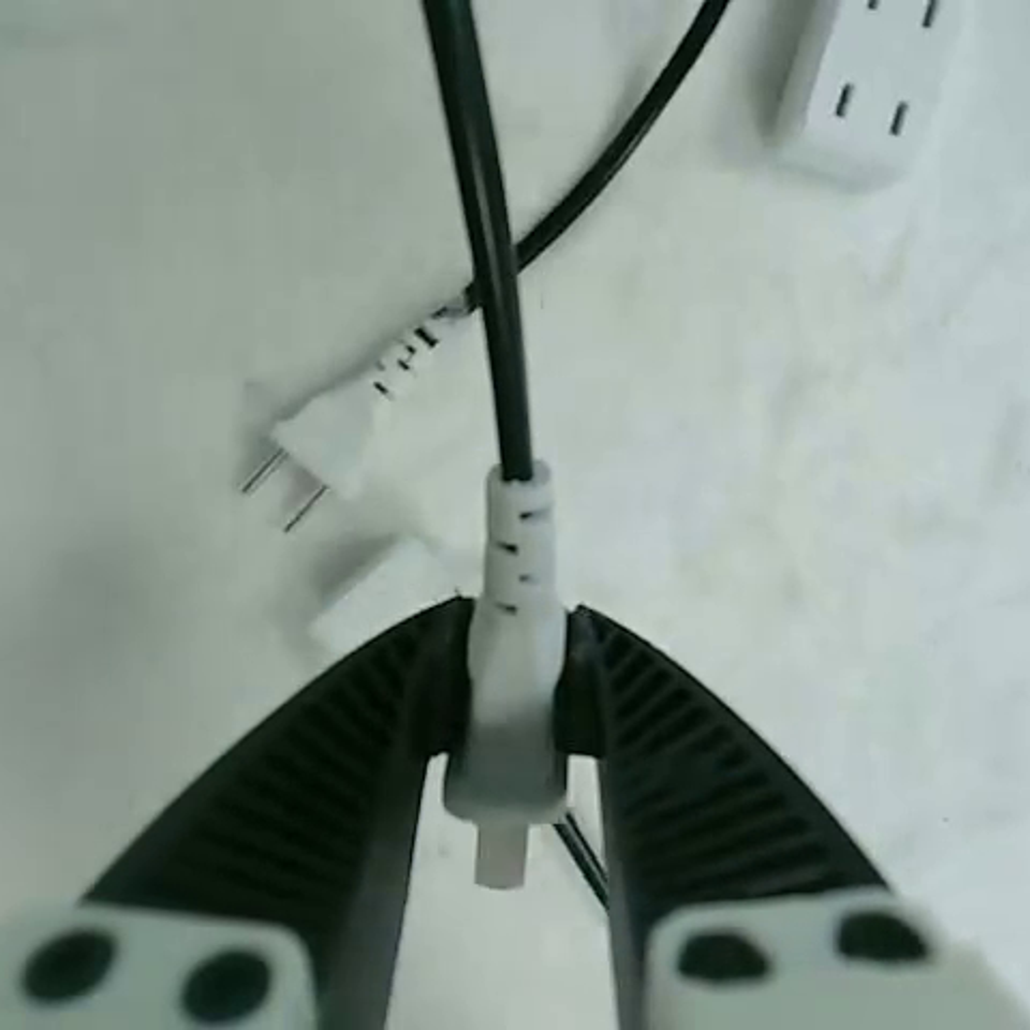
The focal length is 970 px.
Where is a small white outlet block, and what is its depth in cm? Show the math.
Position in the image: (372, 595)
Endpoints: (312, 631), (437, 560)
Size in pixels = √((437 − 312)² + (631 − 560)²) = 144 px
Physical size ≈ 3.4 cm
Distance from the camera = focal length × physical size ÷ size in pixels = 970 × 3.4 ÷ 144 = 22.9 cm
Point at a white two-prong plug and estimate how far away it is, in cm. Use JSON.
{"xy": [503, 728], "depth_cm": 12.2}
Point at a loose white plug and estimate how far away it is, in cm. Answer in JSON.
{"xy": [327, 451], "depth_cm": 21.1}
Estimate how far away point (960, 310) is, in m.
0.222
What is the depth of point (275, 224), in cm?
21.5
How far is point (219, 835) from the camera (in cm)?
8.9
